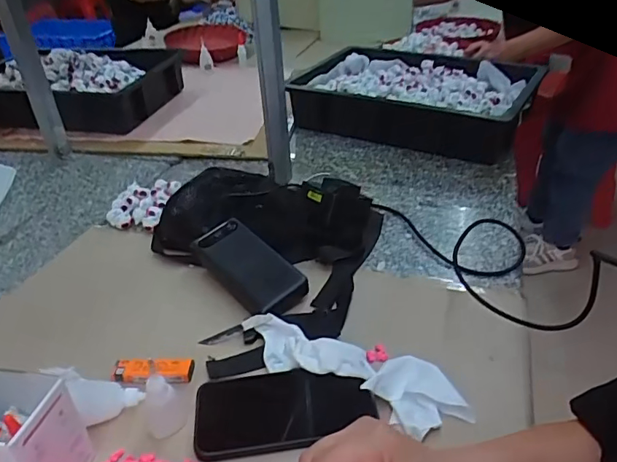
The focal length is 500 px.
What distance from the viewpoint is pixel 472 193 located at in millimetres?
783

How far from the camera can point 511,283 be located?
60.0 centimetres

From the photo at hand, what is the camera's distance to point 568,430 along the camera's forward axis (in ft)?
1.311

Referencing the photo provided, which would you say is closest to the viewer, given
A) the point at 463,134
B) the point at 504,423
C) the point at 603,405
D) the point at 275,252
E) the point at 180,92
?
the point at 603,405

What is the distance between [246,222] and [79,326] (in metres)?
0.260

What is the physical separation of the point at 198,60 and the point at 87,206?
2.347 ft

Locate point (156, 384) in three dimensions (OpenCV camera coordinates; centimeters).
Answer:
(-13.0, 13.1, 42.5)

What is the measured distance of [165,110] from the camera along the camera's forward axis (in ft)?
4.070

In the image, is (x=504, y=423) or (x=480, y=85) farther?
(x=480, y=85)

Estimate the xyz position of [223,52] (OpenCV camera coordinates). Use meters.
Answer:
(-0.238, -0.499, 1.397)

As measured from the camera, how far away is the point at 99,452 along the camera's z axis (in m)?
0.444

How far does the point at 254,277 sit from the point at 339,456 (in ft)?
1.091

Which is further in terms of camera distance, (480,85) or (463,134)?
(480,85)

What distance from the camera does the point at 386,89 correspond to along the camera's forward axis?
1.016 metres

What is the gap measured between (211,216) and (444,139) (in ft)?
1.471

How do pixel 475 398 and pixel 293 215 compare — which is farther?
pixel 293 215

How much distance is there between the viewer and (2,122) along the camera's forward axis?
1.147 m

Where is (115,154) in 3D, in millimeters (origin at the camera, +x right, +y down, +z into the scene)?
(-381, -152, 985)

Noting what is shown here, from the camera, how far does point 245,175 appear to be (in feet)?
2.318

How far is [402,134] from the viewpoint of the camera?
896mm

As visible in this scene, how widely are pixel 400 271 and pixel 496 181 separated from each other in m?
0.311

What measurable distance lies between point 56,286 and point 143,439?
0.964 ft

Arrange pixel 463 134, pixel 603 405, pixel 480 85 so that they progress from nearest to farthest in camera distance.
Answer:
pixel 603 405 < pixel 463 134 < pixel 480 85
